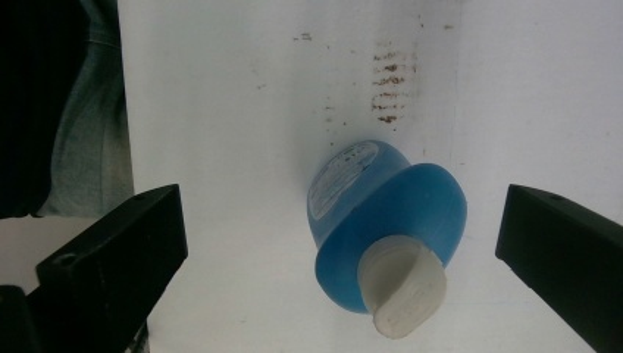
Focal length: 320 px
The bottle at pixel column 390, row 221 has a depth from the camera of 137 millimetres.
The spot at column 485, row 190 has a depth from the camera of 305 millimetres.
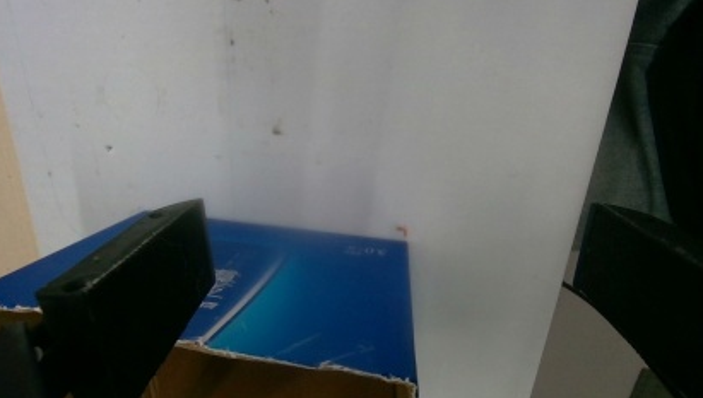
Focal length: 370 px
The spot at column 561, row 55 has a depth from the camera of 264 millimetres.
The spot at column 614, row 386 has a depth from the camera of 1051 millimetres.
